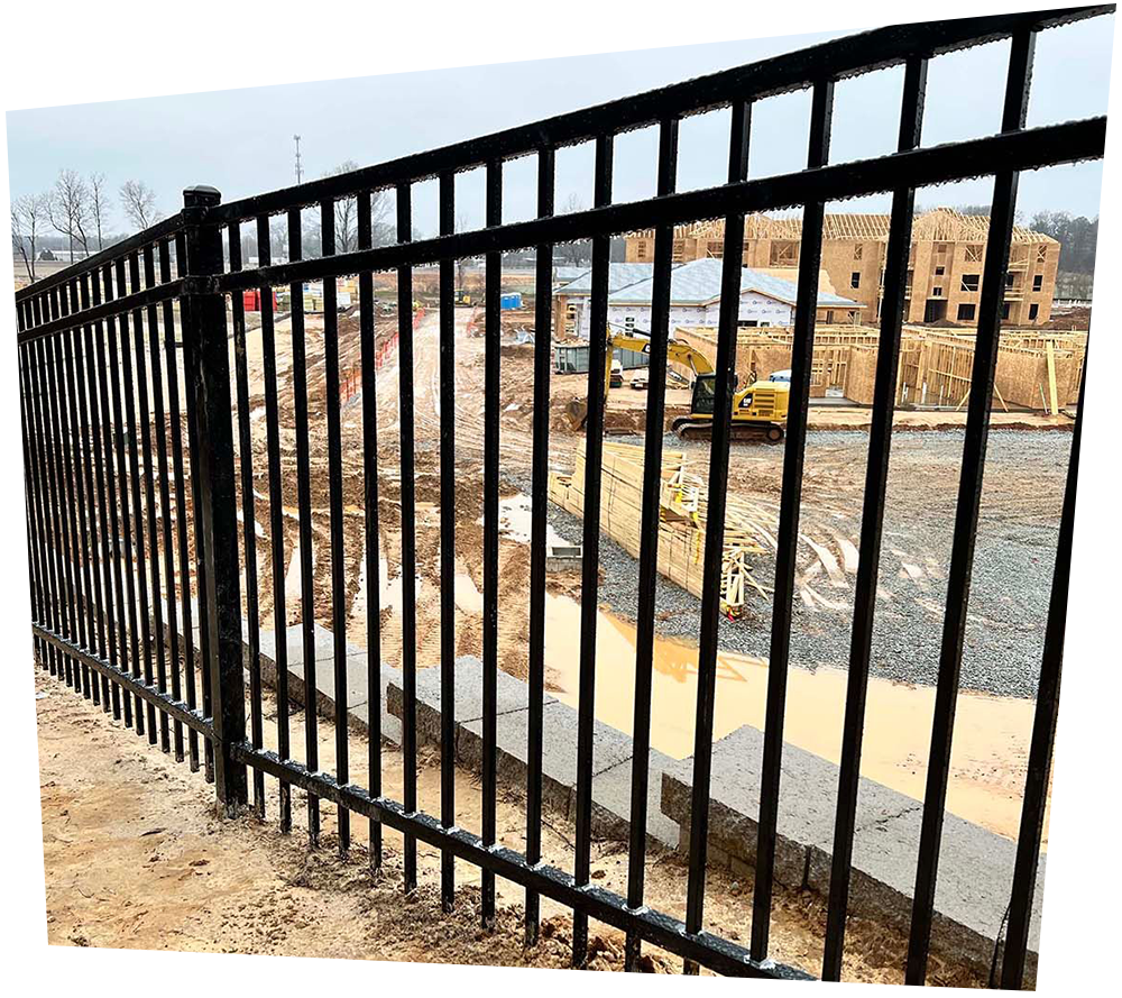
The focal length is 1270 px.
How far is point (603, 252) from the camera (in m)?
1.939
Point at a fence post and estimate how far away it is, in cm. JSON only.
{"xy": [213, 492], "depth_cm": 257.2}
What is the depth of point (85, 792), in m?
2.797
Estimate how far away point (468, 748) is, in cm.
294.6
